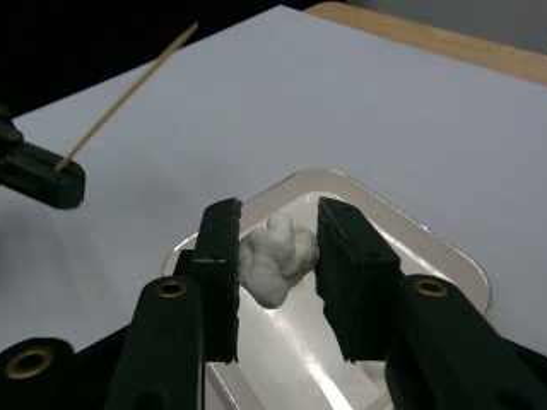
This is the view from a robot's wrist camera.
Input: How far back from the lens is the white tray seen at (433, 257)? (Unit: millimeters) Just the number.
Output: 232
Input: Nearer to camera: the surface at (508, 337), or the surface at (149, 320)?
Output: surface at (149, 320)
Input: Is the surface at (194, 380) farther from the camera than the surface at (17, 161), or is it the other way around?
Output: surface at (17, 161)
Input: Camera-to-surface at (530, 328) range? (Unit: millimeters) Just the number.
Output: 205
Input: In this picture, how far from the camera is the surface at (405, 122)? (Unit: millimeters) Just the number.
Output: 341
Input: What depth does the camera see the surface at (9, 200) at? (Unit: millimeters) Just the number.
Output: 330
